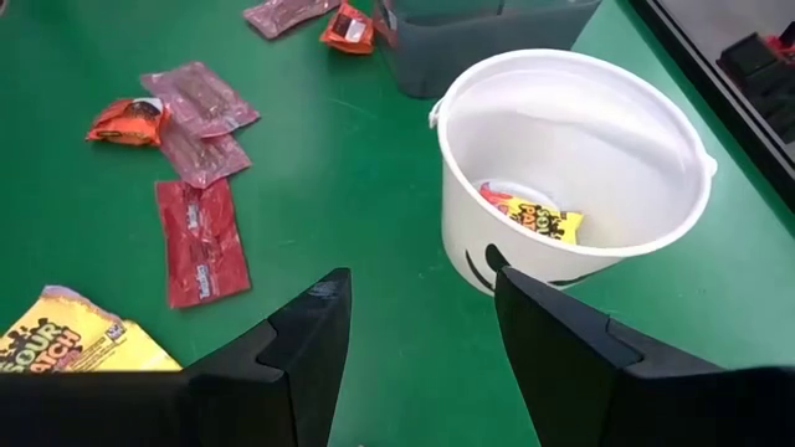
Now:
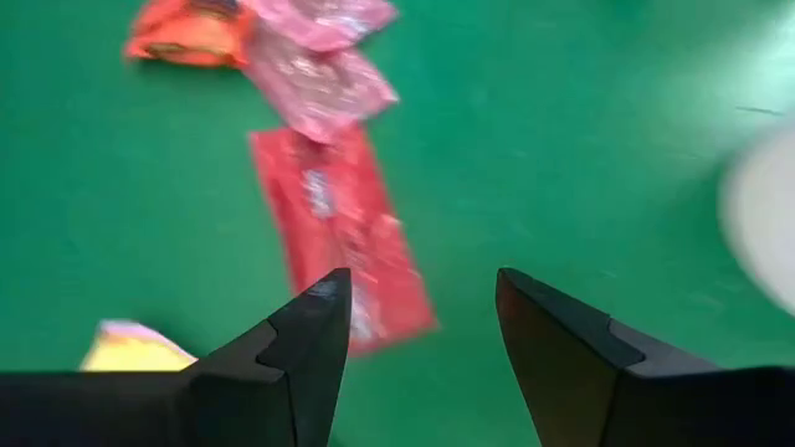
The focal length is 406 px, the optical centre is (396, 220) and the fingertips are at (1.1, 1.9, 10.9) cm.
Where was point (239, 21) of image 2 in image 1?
[158, 119]
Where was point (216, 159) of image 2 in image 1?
[133, 197]
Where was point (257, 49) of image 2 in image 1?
[169, 135]
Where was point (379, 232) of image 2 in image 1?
[225, 240]
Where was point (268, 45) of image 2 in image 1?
[177, 133]
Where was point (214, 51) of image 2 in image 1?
[140, 136]
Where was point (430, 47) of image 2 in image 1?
[277, 136]
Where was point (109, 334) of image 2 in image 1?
[49, 295]
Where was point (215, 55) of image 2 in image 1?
[140, 138]
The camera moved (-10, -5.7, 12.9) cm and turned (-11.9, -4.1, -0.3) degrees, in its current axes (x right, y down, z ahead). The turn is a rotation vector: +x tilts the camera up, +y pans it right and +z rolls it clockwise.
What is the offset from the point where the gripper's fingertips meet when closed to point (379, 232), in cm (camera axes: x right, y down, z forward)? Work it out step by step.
In image 1: (225, 240)
Lens distortion: small
With the camera's turn undone = (225, 240) rotated by (11.9, 4.1, 0.3) degrees = (257, 155)
Shift in x = 257 - 379 = -122 px
Pixels from centre = 257 - 396 = -139 px
Depth = (focal length × move right - pixels from centre × move ahead) / shift = (406 × (-10) - (-139) × 12.9) / (-122) = (-4060 - (-1793.1)) / (-122) = -2266.9 / (-122) = 18.6 cm
Right of the camera = (x - centre x) × depth / focal length = (379 - 396) × 18.6 / 406 = -0.8 cm
Down from the camera = (y - centre y) × depth / focal length = (232 - 220) × 18.6 / 406 = 0.5 cm
Offset = (right, down, depth) - fingertips = (-0.8, 0.5, 18.6) - (1.1, 1.9, 10.9) = (-1.9, -1.4, 7.7) cm
Would closing now pinch that exact spot? no
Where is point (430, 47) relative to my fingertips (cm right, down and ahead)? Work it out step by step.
In image 1: (277, 136)
Lens distortion: small
With the camera's turn undone = (277, 136) rotated by (11.9, 4.1, 0.3) degrees = (302, 45)
Shift in x = 302 - 430 = -128 px
Pixels from centre = 302 - 396 = -94 px
Depth = (focal length × move right - pixels from centre × move ahead) / shift = (406 × (-10) - (-94) × 12.9) / (-128) = (-4060 - (-1212.6)) / (-128) = -2847.4 / (-128) = 22.2 cm
Right of the camera = (x - centre x) × depth / focal length = (430 - 396) × 22.2 / 406 = 1.9 cm
Down from the camera = (y - centre y) × depth / focal length = (47 - 220) × 22.2 / 406 = -9.5 cm
Offset = (right, down, depth) - fingertips = (1.9, -9.5, 22.2) - (1.1, 1.9, 10.9) = (0.8, -11.4, 11.3) cm
Would closing now pinch that exact spot? no
